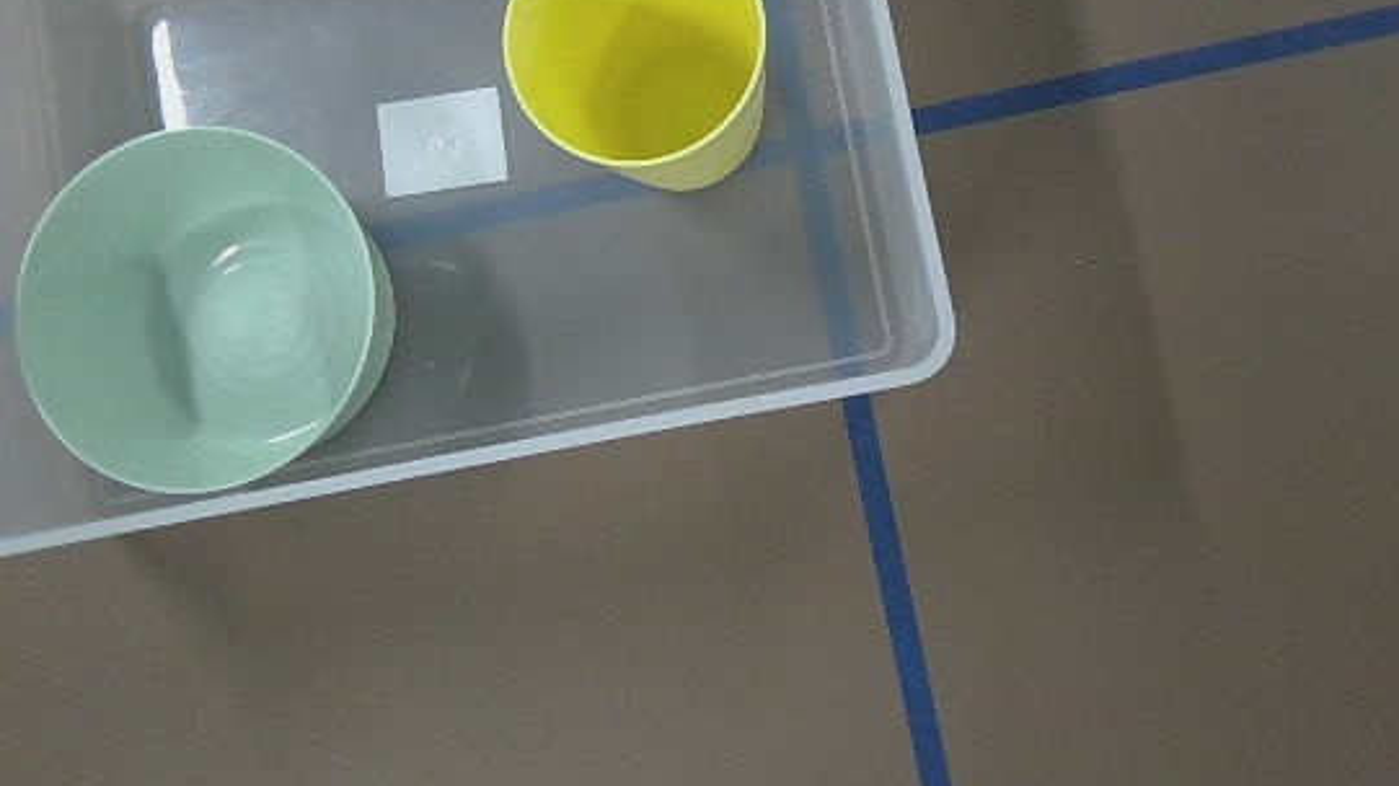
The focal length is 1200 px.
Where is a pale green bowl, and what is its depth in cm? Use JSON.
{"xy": [202, 290], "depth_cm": 42.9}
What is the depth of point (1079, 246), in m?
0.42
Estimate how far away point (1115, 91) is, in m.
0.42
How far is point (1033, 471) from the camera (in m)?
0.41
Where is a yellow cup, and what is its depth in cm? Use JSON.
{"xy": [634, 19], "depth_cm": 40.3}
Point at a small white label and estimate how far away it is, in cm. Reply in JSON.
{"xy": [440, 140], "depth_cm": 43.3}
